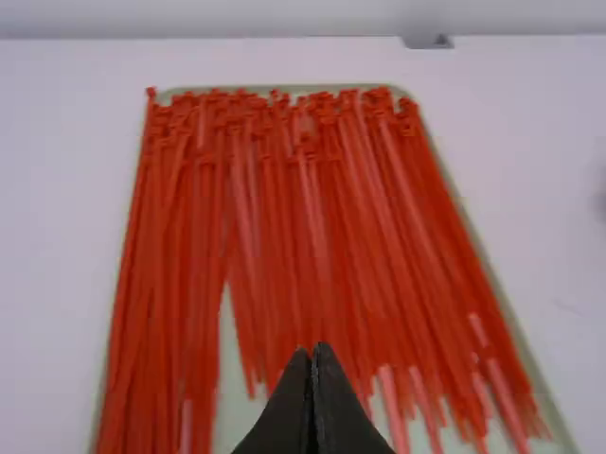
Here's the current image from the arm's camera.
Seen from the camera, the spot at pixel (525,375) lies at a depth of 230 mm.
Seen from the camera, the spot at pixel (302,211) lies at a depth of 291 mm.
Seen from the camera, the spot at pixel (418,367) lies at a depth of 231 mm.
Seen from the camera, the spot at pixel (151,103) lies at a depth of 348 mm.
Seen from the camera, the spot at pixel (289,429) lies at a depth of 57 mm.
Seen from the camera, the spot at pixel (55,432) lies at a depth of 198 mm.
